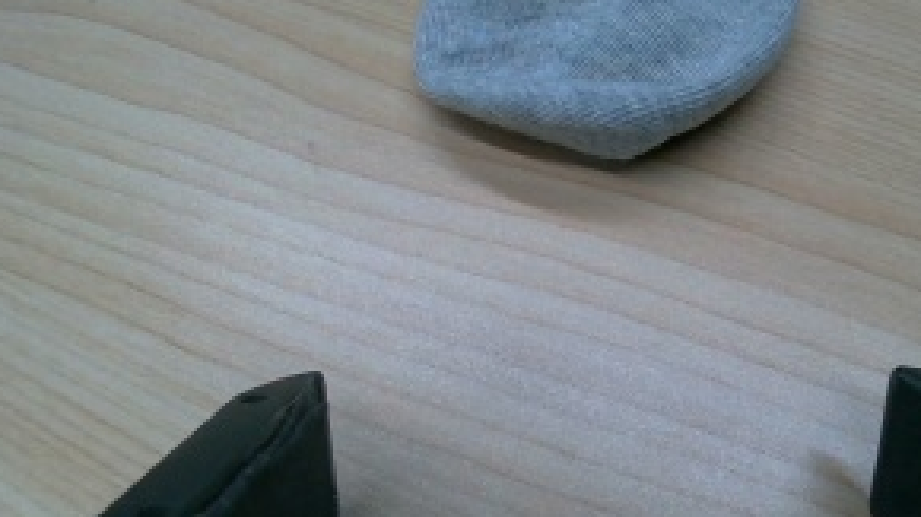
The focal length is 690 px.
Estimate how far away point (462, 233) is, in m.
0.127
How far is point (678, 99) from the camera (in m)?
0.126
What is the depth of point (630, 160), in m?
0.135
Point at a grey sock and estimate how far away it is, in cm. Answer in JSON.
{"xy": [608, 52], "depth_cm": 13.6}
